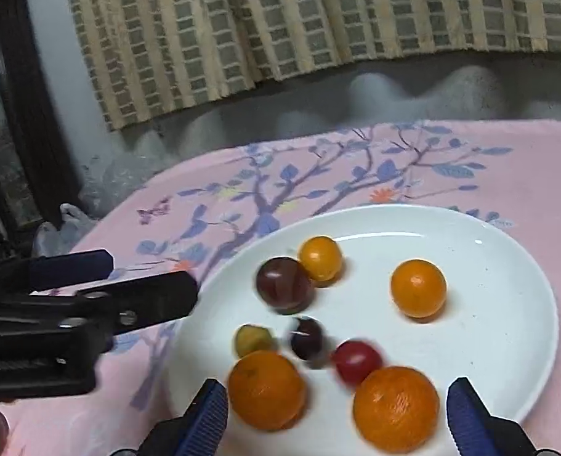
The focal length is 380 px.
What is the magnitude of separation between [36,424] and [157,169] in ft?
3.873

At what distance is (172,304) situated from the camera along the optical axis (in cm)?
14.2

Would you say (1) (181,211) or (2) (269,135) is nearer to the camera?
(1) (181,211)

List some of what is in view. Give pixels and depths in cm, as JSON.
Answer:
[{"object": "tomato", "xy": [356, 362], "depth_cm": 19.1}, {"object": "white plate", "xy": [508, 286], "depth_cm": 21.8}, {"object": "cherry", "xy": [306, 338], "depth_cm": 21.8}]

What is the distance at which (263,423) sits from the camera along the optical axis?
7.23 inches

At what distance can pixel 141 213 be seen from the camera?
1.901ft

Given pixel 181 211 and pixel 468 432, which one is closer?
pixel 468 432

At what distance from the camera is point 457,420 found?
9.3 cm

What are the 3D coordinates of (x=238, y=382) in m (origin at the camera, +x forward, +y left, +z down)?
(0.192, 0.024, 0.082)

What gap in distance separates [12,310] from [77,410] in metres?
0.226

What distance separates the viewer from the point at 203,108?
3.805 feet

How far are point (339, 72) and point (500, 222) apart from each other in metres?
0.771

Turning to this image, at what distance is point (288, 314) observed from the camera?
0.930ft

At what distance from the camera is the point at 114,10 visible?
95.8 cm

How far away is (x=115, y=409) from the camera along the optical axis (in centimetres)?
25.6

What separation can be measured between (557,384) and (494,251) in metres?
0.111

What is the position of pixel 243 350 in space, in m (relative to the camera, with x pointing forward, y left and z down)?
(0.240, 0.026, 0.079)

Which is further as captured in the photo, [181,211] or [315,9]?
[315,9]
